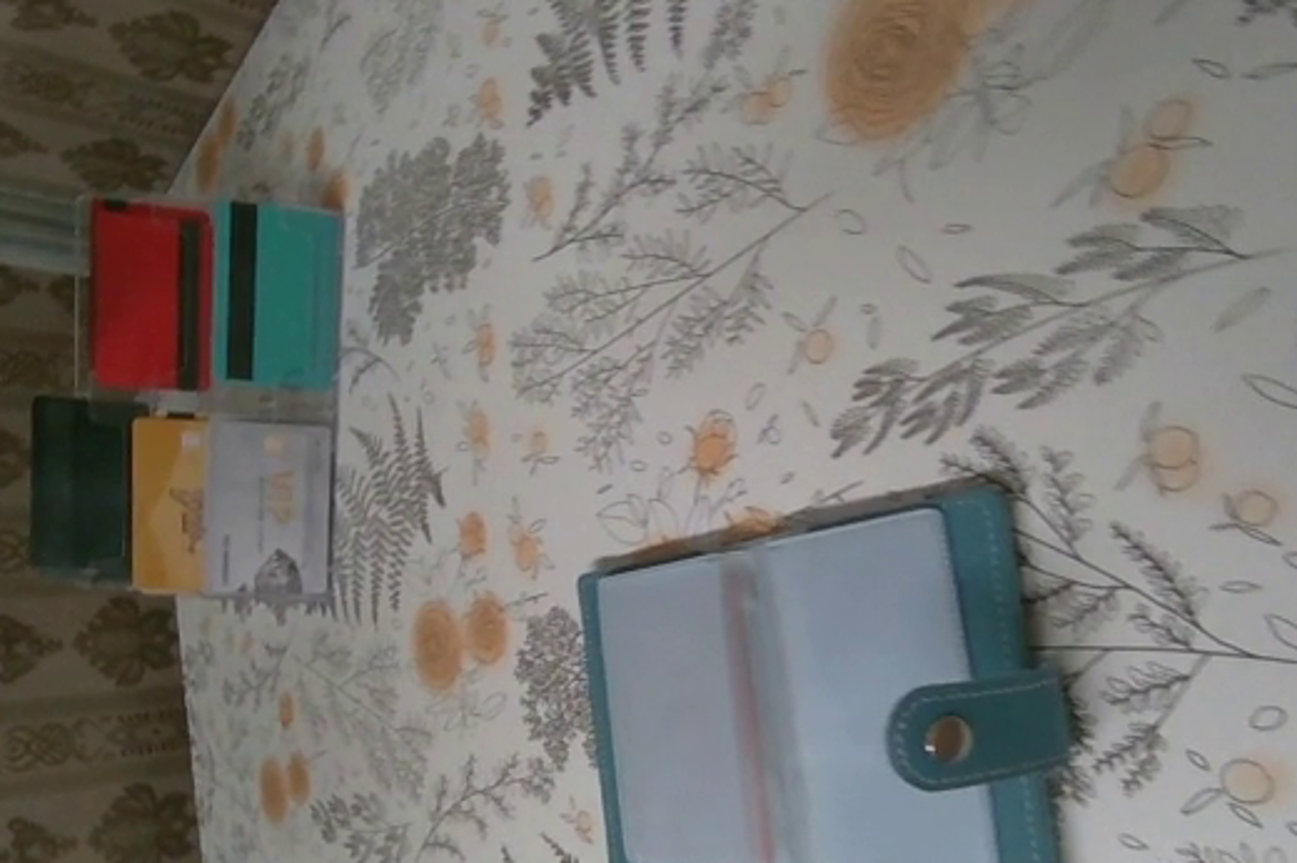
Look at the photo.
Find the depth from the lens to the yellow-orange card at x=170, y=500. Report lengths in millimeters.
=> 481
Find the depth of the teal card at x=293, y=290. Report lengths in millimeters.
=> 479
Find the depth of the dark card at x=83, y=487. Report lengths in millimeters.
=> 495
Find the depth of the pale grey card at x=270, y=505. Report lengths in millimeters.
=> 489
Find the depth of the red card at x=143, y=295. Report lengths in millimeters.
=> 486
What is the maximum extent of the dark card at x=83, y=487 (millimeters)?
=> 89
